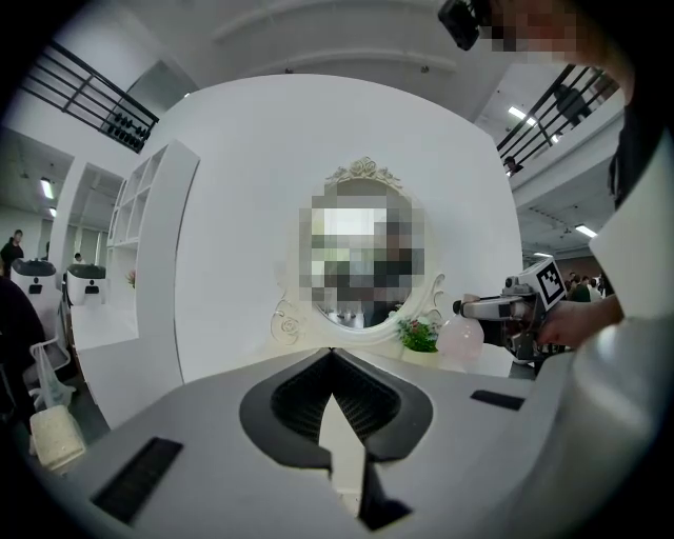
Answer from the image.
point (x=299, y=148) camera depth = 24.8 inches.
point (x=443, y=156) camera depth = 22.0 inches.
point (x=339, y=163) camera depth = 23.2 inches.
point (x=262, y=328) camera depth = 23.6 inches.
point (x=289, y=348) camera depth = 22.7 inches.
